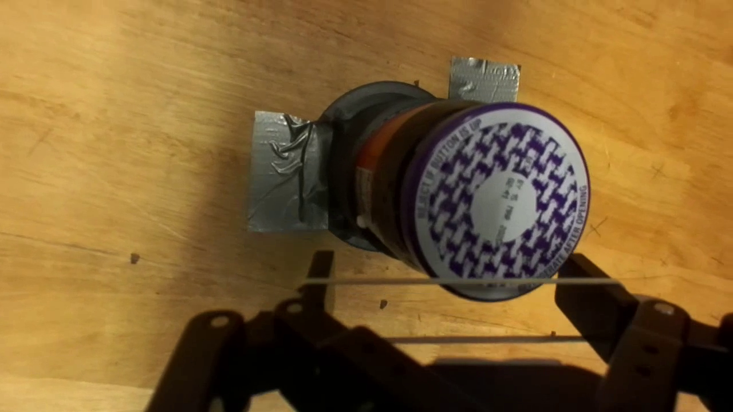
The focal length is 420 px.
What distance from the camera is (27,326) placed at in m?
0.22

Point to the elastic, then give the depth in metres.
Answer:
(395,280), 0.264 metres

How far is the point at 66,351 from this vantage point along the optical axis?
230 mm

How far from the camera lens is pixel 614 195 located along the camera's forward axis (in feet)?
0.98

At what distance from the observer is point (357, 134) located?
0.21 m

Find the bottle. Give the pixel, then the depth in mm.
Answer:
(487, 201), 133 mm

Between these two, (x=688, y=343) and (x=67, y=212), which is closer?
(x=688, y=343)

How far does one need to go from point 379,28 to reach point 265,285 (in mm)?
165

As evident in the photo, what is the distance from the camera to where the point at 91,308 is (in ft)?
0.76

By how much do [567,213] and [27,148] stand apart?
9.89 inches

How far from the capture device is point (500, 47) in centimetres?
26.0

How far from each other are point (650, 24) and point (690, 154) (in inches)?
3.91

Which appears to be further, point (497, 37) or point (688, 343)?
point (497, 37)

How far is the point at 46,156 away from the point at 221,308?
0.12 meters

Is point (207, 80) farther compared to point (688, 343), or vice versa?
point (207, 80)

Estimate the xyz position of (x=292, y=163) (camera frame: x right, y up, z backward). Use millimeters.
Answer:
(-44, 26, -242)

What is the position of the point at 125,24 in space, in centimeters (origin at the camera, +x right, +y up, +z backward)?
(-12.3, 9.3, -21.3)

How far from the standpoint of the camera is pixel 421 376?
82mm

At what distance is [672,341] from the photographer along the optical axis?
0.10 m
